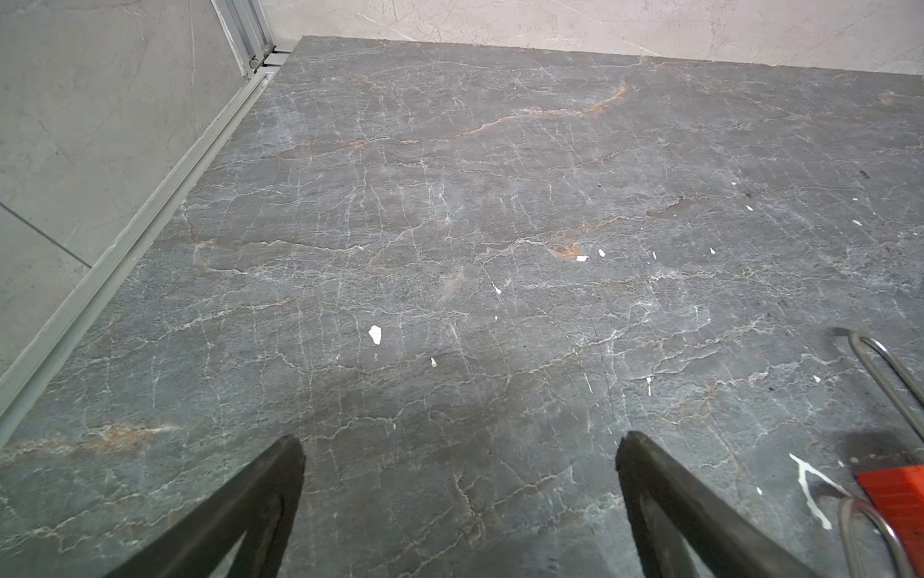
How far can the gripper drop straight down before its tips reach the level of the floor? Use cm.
5.2 centimetres
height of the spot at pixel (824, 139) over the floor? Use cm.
0.0 centimetres
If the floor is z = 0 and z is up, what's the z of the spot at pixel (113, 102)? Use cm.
1.7 centimetres
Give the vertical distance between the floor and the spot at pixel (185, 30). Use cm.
2.4 centimetres
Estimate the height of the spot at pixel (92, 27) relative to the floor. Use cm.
5.5 centimetres
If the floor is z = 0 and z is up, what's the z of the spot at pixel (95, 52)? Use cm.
4.4 centimetres
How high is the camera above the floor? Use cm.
15.9 centimetres
